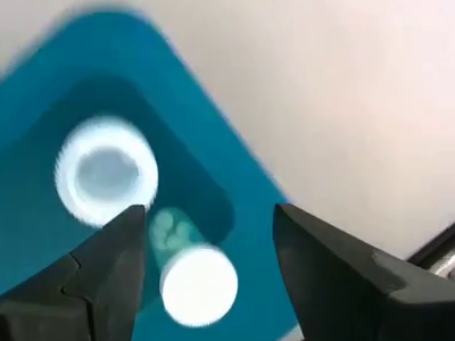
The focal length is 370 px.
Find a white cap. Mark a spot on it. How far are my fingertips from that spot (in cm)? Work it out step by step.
Where the fingertips would meet: pixel (217, 223), depth ≈ 10.9 cm
White cap: pixel (198, 285), depth ≈ 13.0 cm
Forward = object depth − fingertip depth = 13.0 − 10.9 = 2.1 cm
Right of the fingertips ≈ -0.4 cm
Down from the fingertips ≈ 2.6 cm
Straight-line distance = √(forward² + right² + down²) = √(2.1² + (-0.4)² + 2.6²) = 3.4 cm
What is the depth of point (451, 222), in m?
0.23
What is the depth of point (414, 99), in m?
0.21
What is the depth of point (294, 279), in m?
0.10
